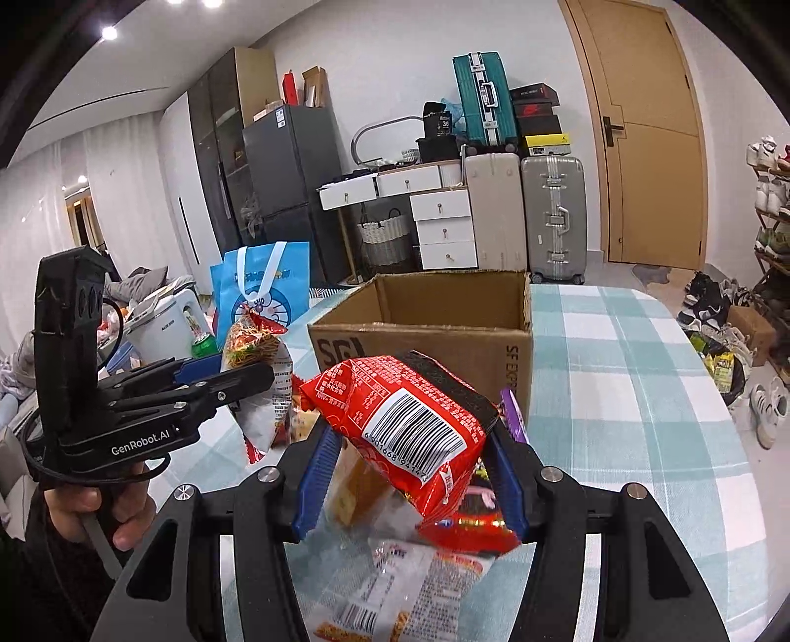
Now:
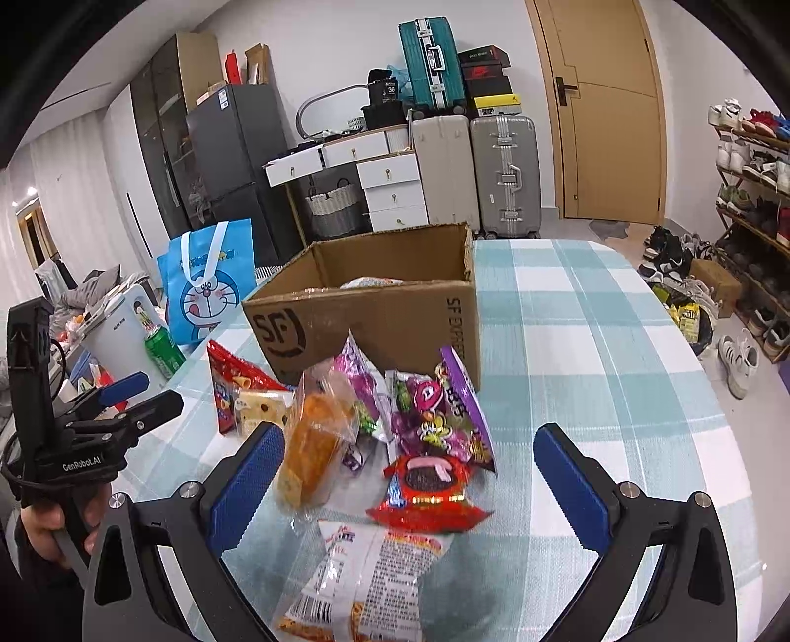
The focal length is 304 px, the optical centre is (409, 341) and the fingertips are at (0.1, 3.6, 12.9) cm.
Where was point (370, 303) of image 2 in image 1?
[435, 343]
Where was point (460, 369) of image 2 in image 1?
[516, 412]
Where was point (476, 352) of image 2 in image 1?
[527, 396]
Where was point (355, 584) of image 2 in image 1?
[402, 596]
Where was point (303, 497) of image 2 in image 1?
[356, 515]
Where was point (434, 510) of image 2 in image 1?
[476, 532]
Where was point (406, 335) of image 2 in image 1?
[467, 375]
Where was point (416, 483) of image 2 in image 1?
[463, 507]
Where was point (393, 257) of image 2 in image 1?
[453, 299]
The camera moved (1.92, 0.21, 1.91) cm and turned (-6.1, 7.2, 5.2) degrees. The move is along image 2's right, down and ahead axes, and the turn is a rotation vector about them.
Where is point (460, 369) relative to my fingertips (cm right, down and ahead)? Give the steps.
Same point in image 1: (516, 412)
Lens distortion: too large to triangulate
Estimated depth ≈ 20.9 cm
Right of the camera = (x − centre x) × depth / focal length = (460 − 409) × 20.9 / 304 = 3.5 cm
Down from the camera = (y − centre y) × depth / focal length = (369 − 341) × 20.9 / 304 = 1.9 cm
From the fingertips = (right, down, depth) − fingertips = (3.5, 1.9, 20.9) − (0.1, 3.6, 12.9) = (3.4, -1.7, 8.0) cm
Between the fingers? no
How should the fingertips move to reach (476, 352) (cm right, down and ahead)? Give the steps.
Same point in image 1: (527, 396)
Lens distortion: too large to triangulate
Estimated depth ≈ 22.5 cm
Right of the camera = (x − centre x) × depth / focal length = (476 − 409) × 22.5 / 304 = 5.0 cm
Down from the camera = (y − centre y) × depth / focal length = (352 − 341) × 22.5 / 304 = 0.8 cm
From the fingertips = (right, down, depth) − fingertips = (5.0, 0.8, 22.5) − (0.1, 3.6, 12.9) = (4.9, -2.8, 9.6) cm
Between the fingers? no
